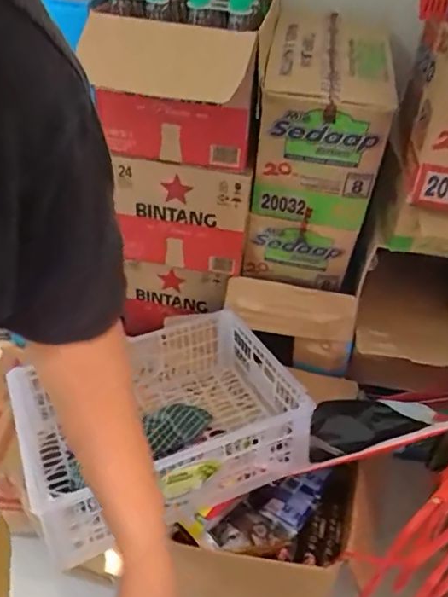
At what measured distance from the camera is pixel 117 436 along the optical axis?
0.389 meters

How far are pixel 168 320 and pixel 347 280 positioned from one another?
39.8 cm

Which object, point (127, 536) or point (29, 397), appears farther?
point (29, 397)

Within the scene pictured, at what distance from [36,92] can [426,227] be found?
29.21 inches

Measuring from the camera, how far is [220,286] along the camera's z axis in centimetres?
111.5

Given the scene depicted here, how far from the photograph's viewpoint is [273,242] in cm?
101.5

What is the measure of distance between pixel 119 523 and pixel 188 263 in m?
0.709

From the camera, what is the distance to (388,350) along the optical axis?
1003 mm

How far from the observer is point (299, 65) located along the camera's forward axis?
2.841ft

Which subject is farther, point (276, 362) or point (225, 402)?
point (225, 402)

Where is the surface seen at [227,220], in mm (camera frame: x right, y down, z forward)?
(6, -144, 975)

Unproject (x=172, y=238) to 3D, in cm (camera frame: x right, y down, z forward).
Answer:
(-9.9, -11.6, 101.5)

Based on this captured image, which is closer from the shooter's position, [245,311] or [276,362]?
[276,362]

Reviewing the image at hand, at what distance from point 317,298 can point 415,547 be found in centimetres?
48.9

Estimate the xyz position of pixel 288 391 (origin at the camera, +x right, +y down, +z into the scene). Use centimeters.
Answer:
(11.0, 16.1, 90.9)

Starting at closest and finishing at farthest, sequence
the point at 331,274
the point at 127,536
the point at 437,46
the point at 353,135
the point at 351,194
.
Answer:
the point at 127,536
the point at 437,46
the point at 353,135
the point at 351,194
the point at 331,274

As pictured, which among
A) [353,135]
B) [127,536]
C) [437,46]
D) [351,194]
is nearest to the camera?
[127,536]

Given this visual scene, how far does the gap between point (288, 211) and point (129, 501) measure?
0.687 m

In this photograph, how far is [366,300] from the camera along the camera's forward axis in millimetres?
1360

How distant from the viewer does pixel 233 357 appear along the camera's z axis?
1.073m

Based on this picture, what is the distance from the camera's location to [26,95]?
18.8cm

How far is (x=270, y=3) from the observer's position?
3.094 feet

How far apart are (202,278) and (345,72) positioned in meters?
0.480
